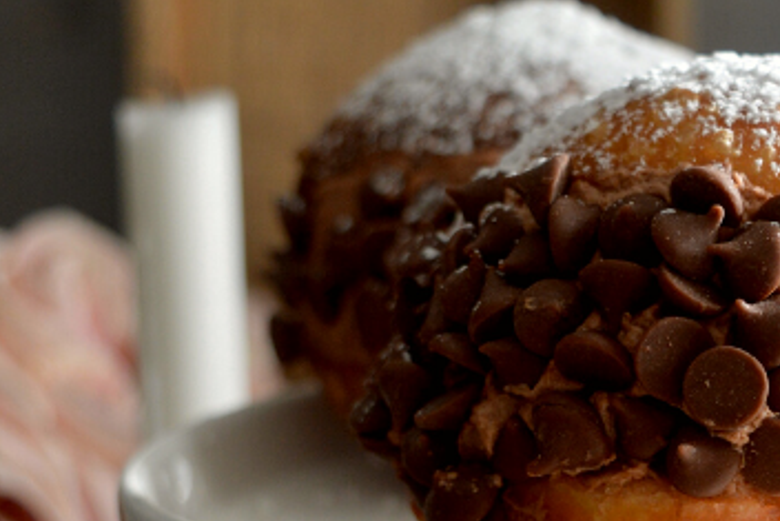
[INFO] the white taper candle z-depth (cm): 53.6
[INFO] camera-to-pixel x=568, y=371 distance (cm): 35.5
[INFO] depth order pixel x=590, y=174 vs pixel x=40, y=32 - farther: pixel x=40, y=32
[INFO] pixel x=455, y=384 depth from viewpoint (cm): 36.6
